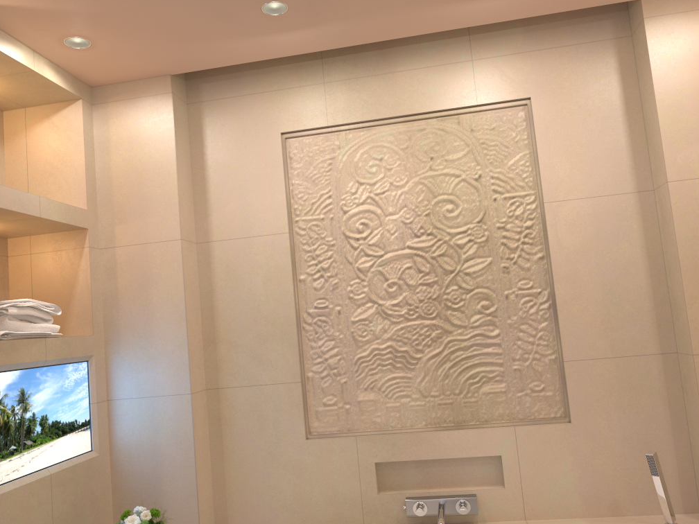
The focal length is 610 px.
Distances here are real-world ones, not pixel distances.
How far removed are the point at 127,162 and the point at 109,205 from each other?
7.9 inches

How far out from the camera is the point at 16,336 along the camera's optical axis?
2.09 meters

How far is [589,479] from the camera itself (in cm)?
238

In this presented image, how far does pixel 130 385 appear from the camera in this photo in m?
2.56

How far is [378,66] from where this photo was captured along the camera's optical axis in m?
2.66

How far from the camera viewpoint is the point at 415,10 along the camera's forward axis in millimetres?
2294

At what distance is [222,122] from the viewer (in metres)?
2.75

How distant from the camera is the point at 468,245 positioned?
8.39ft

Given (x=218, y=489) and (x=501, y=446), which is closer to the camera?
(x=501, y=446)

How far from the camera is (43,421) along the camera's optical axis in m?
2.19

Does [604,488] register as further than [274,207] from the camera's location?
No

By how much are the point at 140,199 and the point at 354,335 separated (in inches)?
42.5

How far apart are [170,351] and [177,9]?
1.32 m

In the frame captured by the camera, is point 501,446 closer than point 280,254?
Yes

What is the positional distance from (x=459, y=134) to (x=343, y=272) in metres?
0.77

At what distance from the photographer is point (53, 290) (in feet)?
8.43

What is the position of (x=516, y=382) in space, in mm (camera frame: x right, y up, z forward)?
(672, -488, 2480)

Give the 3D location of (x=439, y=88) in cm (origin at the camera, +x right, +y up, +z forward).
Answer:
(38, 74, 261)

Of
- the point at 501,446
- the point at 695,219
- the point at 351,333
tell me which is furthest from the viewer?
the point at 351,333

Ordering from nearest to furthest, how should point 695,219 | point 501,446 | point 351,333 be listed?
point 695,219, point 501,446, point 351,333

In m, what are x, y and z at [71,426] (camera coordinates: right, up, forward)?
(-1.06, -0.63, 2.34)

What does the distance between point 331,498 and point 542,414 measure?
0.92m

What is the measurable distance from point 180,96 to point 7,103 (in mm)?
711
